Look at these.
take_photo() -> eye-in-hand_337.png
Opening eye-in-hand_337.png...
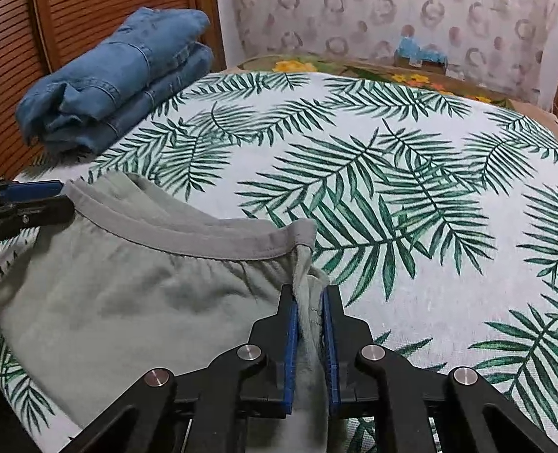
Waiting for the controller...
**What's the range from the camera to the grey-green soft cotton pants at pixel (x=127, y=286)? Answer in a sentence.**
In camera coordinates, the grey-green soft cotton pants at pixel (x=127, y=286) has a depth of 0.148 m.

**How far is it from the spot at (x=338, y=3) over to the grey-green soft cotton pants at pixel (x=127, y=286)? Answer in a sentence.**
The distance of the spot at (x=338, y=3) from the grey-green soft cotton pants at pixel (x=127, y=286) is about 2.042 m.

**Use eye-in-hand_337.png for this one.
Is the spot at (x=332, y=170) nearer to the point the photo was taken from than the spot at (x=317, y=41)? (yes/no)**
Yes.

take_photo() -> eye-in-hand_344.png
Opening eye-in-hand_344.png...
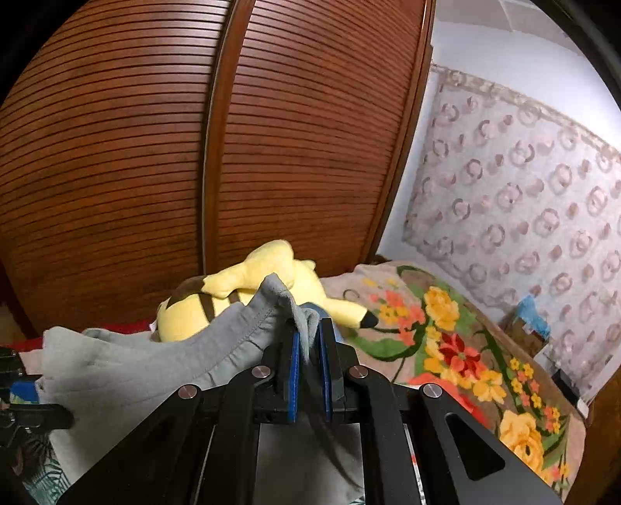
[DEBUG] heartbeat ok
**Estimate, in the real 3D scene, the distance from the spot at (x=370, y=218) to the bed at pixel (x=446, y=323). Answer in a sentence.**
The direct distance between the spot at (x=370, y=218) and the bed at pixel (x=446, y=323) works out to 0.666 m.

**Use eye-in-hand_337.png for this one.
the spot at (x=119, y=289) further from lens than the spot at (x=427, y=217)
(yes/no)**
No.

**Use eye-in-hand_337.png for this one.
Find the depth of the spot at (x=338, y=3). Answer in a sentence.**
From the lens, the spot at (x=338, y=3) is about 1.525 m away.

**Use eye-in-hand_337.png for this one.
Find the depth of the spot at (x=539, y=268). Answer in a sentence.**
The z-distance from the camera to the spot at (x=539, y=268) is 0.139 m.

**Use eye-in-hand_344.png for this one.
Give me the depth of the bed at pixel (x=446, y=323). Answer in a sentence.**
In camera coordinates, the bed at pixel (x=446, y=323) has a depth of 0.668 m.

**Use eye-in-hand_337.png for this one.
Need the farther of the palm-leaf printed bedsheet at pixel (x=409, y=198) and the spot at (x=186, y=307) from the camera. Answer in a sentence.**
Comparing the palm-leaf printed bedsheet at pixel (x=409, y=198) with the spot at (x=186, y=307), the object at greater depth is the palm-leaf printed bedsheet at pixel (x=409, y=198).

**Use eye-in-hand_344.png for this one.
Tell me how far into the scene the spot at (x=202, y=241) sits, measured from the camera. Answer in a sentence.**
The estimated depth of the spot at (x=202, y=241) from the camera is 0.744 m.

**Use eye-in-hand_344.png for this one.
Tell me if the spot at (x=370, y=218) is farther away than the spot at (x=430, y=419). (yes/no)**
Yes.

